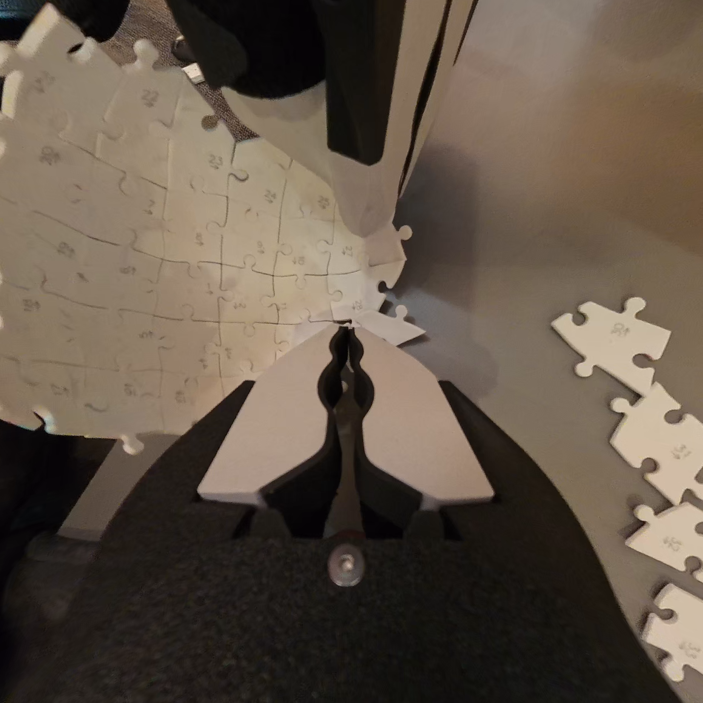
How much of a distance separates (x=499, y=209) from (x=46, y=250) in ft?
0.539

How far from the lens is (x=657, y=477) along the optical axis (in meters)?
0.112

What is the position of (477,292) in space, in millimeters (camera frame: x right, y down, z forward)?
(56, -26, 136)

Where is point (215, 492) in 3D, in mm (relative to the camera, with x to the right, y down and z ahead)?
(-28, 29, 63)

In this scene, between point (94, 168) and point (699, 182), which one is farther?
point (699, 182)

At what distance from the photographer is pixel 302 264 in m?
0.148

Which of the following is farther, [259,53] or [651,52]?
[651,52]

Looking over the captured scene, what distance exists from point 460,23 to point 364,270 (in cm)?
8.3

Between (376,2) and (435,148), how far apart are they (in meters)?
0.113

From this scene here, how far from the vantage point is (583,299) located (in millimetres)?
124

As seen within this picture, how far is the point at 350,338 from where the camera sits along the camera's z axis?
11.9 centimetres

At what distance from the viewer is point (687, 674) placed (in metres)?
0.108

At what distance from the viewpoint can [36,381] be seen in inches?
3.31

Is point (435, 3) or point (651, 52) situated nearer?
point (435, 3)

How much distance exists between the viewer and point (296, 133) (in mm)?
88

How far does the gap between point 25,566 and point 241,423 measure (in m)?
0.265

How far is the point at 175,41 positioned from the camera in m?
0.986

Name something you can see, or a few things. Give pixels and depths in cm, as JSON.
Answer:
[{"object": "grey table", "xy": [537, 188], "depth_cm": 13.1}]
